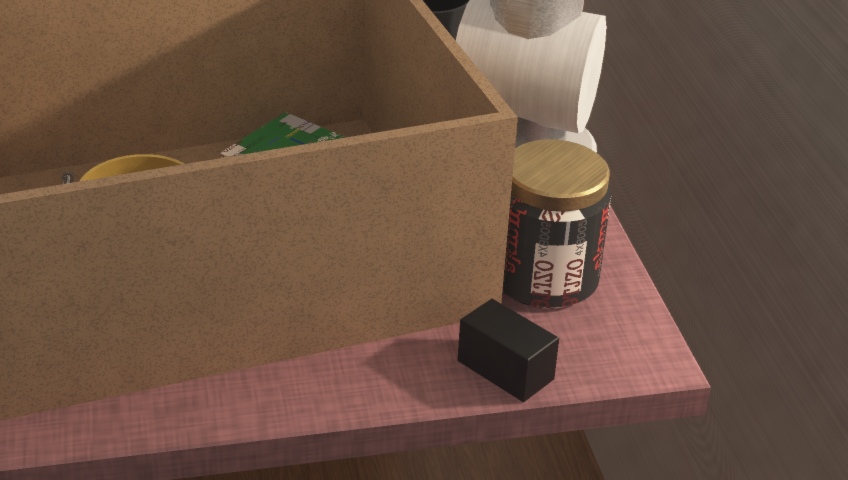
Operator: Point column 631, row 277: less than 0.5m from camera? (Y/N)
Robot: N
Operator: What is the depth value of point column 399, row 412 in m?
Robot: 0.931
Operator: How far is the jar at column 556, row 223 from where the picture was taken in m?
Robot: 0.974
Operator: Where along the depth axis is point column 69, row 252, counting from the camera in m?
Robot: 0.855
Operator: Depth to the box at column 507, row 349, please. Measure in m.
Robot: 0.930
